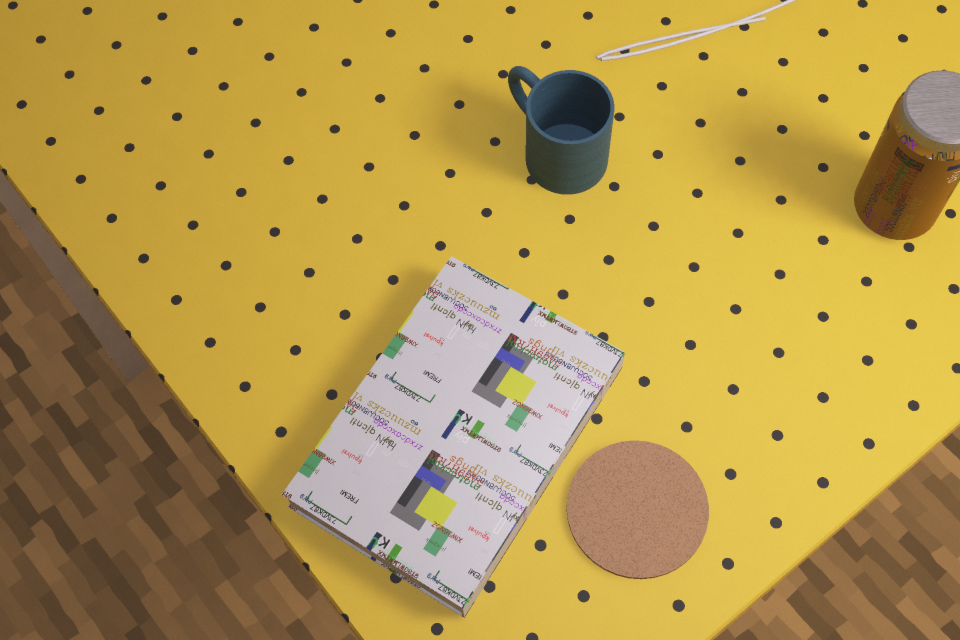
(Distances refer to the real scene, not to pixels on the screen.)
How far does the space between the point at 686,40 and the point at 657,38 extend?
2.4 cm

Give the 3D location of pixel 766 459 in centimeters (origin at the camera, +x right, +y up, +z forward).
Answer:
(20.9, -10.2, 97.7)

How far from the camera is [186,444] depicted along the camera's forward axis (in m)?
1.847

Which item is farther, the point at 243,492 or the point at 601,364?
the point at 243,492

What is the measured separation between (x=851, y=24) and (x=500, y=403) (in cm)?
46.4

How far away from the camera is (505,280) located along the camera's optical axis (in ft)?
3.420

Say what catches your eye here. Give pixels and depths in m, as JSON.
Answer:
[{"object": "mug", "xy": [566, 118], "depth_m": 1.088}, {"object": "coaster", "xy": [637, 509], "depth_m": 0.960}]

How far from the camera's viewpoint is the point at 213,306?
1039mm

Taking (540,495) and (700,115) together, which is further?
(700,115)

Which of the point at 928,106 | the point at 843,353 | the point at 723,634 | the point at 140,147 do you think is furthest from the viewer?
the point at 723,634

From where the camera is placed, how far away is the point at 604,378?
973mm

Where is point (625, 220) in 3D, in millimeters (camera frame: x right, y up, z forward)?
(116, 79, 1062)

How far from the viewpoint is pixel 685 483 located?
96.7cm

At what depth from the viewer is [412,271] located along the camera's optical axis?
1.047 metres

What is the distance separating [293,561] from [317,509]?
0.869m

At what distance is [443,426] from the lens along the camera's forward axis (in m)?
0.961

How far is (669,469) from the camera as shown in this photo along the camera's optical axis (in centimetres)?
97.1

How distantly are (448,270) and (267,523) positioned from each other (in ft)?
2.902
